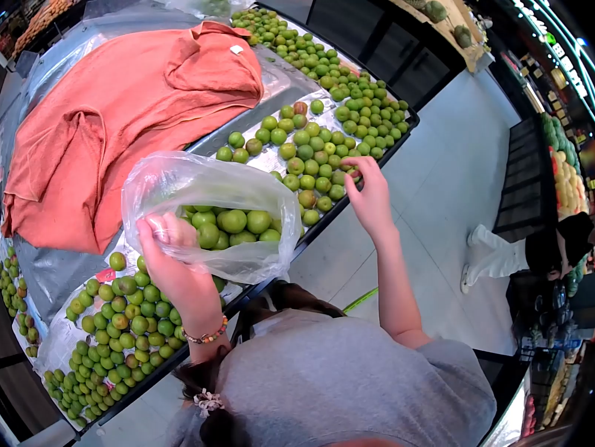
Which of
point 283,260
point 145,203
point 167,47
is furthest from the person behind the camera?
point 167,47

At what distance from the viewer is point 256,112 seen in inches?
18.99

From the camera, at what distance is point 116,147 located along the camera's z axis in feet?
1.03

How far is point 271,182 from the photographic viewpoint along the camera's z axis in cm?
25.8

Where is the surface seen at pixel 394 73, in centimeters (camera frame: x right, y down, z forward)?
(92.4, -138.7, 166.0)

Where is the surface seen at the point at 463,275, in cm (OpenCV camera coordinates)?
(164.1, 50.0, 178.3)

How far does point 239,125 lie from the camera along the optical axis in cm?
46.8

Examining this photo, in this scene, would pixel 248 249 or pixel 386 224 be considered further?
pixel 386 224

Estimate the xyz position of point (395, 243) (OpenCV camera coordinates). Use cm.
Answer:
(15.3, 3.1, 33.5)

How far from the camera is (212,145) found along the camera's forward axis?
17.46 inches

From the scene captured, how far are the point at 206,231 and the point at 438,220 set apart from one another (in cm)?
210.5

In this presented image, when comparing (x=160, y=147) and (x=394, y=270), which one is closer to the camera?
(x=394, y=270)

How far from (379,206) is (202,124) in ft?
1.21

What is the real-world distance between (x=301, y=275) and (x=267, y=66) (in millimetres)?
1231

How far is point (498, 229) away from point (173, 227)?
271.0 cm

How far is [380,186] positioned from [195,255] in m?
0.27

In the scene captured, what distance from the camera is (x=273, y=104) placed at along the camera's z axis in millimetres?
499

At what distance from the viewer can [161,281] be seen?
19.0 centimetres

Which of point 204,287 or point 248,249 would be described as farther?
point 248,249

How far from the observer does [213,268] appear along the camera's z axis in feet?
0.77

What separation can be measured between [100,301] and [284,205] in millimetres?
461

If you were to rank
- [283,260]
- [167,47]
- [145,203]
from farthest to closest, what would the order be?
[167,47] > [283,260] > [145,203]

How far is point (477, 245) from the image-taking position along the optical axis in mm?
1756
